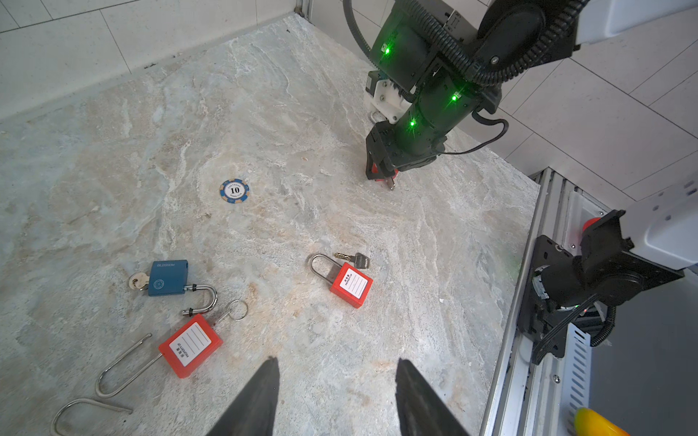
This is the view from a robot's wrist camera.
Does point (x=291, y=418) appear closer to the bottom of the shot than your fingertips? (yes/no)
Yes.

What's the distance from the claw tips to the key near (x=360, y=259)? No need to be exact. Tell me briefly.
It measures 0.27 meters.

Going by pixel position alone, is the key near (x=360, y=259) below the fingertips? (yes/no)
No.

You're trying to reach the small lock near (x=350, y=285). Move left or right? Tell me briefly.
Right, no doubt.

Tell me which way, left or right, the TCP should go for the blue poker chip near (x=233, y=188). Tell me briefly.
Left, no doubt.

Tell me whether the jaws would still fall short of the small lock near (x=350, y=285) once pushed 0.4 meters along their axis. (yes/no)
No

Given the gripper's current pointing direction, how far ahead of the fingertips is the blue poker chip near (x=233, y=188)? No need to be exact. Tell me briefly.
Approx. 0.29 meters.

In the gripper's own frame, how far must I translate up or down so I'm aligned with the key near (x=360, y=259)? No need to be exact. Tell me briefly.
It's 0.11 meters down in the gripper's frame.

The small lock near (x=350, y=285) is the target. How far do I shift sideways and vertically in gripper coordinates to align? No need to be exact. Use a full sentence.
The gripper should go 0.02 meters to the right and 0.11 meters down.

